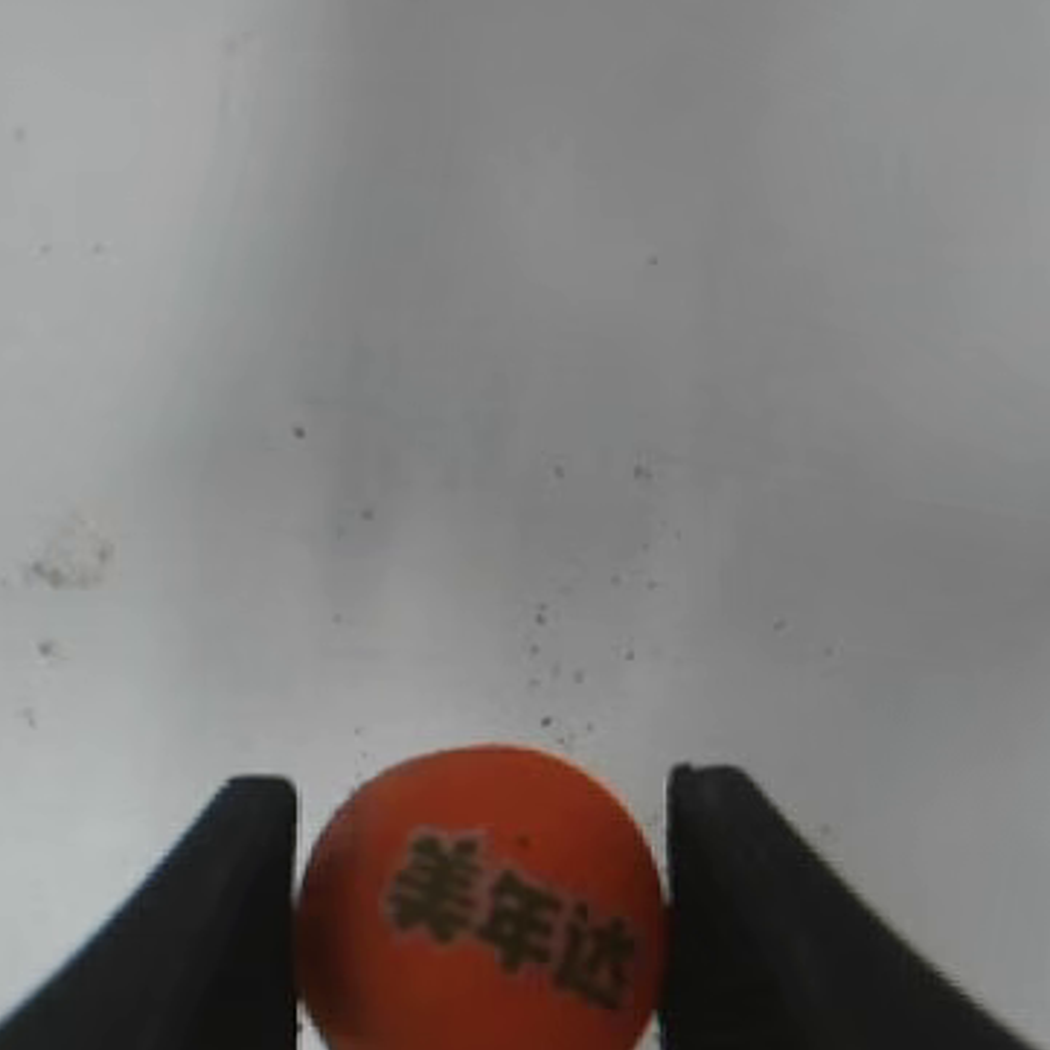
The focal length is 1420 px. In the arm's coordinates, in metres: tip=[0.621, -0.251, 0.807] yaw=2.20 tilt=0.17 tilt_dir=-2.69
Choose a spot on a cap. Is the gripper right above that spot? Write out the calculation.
Cap: at (481, 932)
Spot straight below the gripper: (490, 891)
Offset right in the picture: about -0.001 m
Offset up in the picture: about 0.005 m, after correcting for the viewing angle (in raw pixels, the point is below the landing spot)
Picture right, in the arm's axes = (cos(yaw), sin(yaw)) = (cos(2.20), sin(2.20)) = (-0.589, 0.808)
Picture up, in the arm's axes = (-sin(yaw), cos(yaw)) = (-0.808, -0.589)
Move = offset right * picture right + offset up * picture up = -0.001 * (-0.589, 0.808) + 0.005 * (-0.808, -0.589) = (-0.003, -0.004) m
New position = tip + move = (0.621, -0.251) + (-0.003, -0.004) = (0.618, -0.255) m
Length of the move = sqrt((-0.003)^2 + (-0.004)^2) = 0.005 m
Lined up (within 0.02 m)? 0.005 < 0.02, so yes
